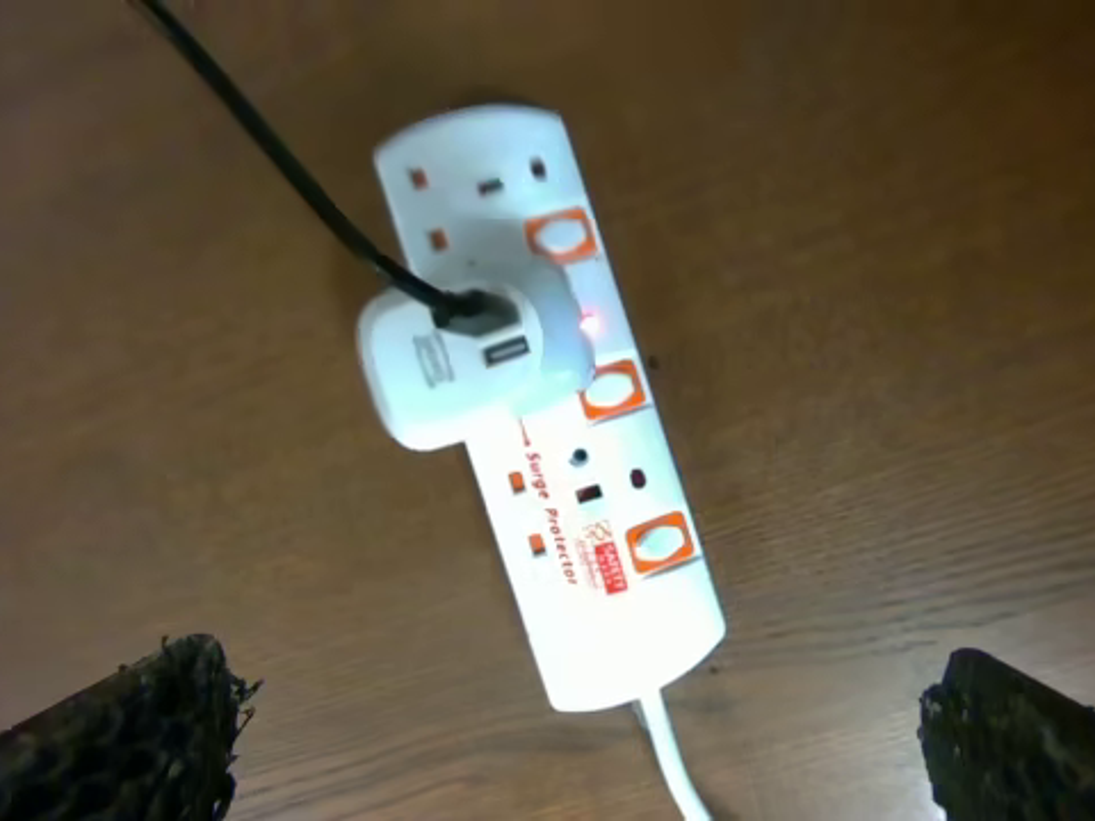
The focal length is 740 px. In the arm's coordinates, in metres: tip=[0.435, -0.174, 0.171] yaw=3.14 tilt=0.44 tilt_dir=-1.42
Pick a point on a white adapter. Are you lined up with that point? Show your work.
White adapter: at (439, 368)
Going straight down, the gripper lands at: (622, 514)
Gap right in the picture ≈ -0.053 m
Gap up in the picture ≈ 0.047 m
Picture right, in the arm's axes = (cos(yaw), sin(yaw)) = (cos(3.14), sin(3.14)) = (-1.000, 0.002)
Picture up, in the arm's axes = (-sin(yaw), cos(yaw)) = (-0.002, -1.000)
Move = gap right × picture right + gap up × picture up = -0.053 × (-1.000, 0.002) + 0.047 × (-0.002, -1.000) = (0.053, -0.047) m
New position = tip + move = (0.435, -0.174) + (0.053, -0.047) = (0.488, -0.221) m
Length of the move = √(0.053² + (-0.047)²) = 0.071 m
Lined up (within 0.02 m)? 0.071 ≥ 0.02, so no
